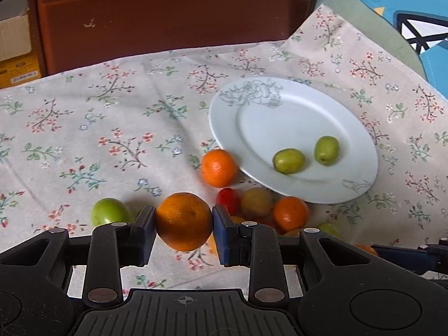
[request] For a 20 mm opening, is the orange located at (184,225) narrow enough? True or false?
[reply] false
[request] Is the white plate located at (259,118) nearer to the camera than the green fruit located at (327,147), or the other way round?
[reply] the green fruit
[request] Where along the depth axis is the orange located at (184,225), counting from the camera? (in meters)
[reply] 0.138 m
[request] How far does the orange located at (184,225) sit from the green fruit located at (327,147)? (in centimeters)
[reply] 19.6 cm
